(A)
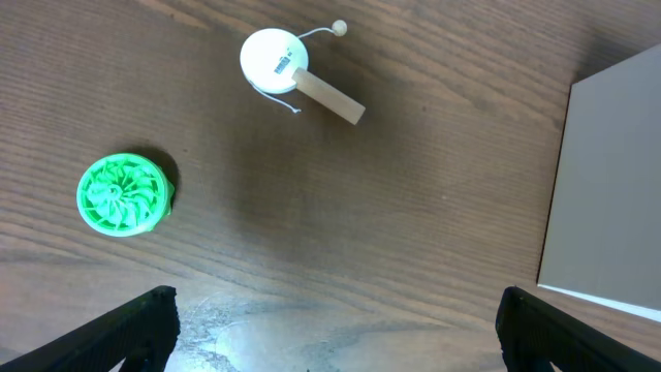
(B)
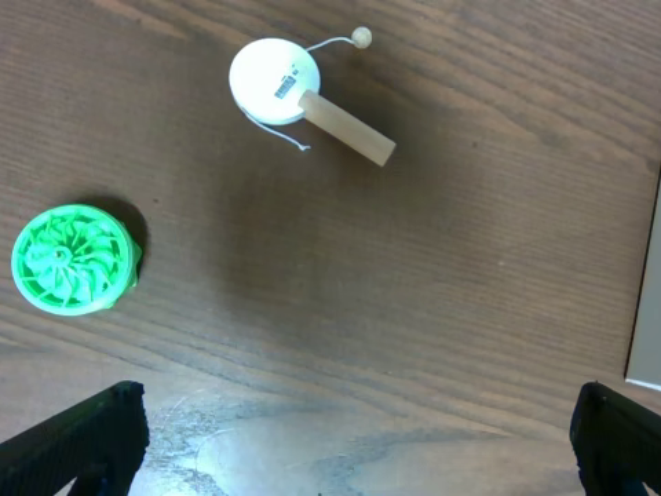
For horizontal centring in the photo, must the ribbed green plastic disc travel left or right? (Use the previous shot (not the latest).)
right

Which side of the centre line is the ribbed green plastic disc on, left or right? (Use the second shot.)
left

